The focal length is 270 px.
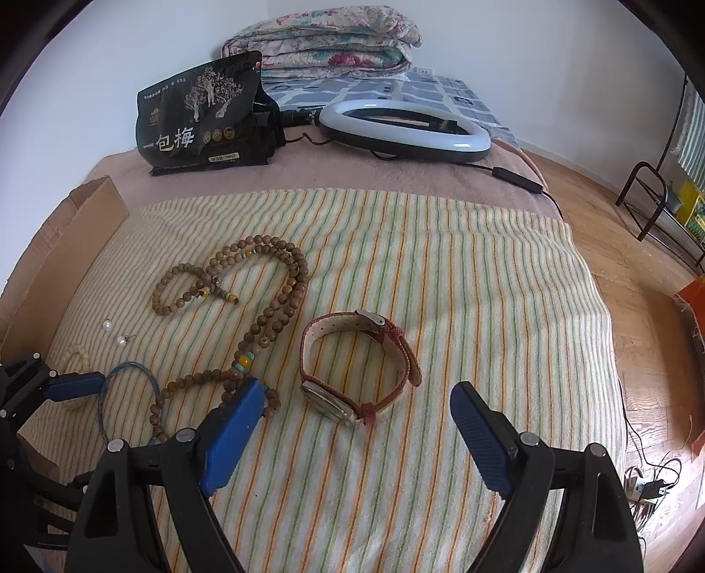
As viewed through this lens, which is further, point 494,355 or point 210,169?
point 210,169

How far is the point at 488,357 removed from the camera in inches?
5.79

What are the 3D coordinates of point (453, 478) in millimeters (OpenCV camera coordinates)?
(51, 88, 113)

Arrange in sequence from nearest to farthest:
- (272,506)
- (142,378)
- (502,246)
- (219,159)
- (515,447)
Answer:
(515,447) → (272,506) → (142,378) → (502,246) → (219,159)

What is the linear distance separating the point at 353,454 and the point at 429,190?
0.784 feet

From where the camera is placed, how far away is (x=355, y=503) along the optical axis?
108 millimetres

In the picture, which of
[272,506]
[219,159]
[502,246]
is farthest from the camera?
[219,159]

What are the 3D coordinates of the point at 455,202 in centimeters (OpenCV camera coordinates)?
(9.5, -9.8, 22.9)

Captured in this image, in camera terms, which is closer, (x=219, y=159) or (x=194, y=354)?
(x=194, y=354)

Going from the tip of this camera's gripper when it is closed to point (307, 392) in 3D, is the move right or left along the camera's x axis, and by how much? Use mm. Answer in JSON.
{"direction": "left", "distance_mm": 22}

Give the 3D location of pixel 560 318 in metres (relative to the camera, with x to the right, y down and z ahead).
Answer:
(0.150, 0.009, 0.156)

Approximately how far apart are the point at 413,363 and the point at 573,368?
12.5cm

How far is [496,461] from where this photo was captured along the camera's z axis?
6.4 centimetres

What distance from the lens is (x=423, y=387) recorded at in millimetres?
140

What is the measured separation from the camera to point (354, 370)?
14.5 centimetres

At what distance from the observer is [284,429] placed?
0.128 meters

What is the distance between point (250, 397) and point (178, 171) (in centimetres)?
38.2

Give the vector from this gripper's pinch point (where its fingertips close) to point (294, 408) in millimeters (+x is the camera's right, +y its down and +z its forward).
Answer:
(-33, 17, 6)

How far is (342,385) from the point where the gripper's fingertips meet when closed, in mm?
15

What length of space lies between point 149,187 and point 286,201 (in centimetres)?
26.1

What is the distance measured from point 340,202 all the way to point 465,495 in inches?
9.32

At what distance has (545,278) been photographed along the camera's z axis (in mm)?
178

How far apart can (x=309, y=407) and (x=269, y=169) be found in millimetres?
268

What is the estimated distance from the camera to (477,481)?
0.110 meters

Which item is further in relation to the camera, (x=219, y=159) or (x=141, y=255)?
(x=219, y=159)

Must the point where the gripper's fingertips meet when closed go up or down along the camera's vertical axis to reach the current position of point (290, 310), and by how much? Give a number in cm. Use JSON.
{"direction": "up", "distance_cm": 3.4}

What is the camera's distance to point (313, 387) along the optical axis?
4.76 inches
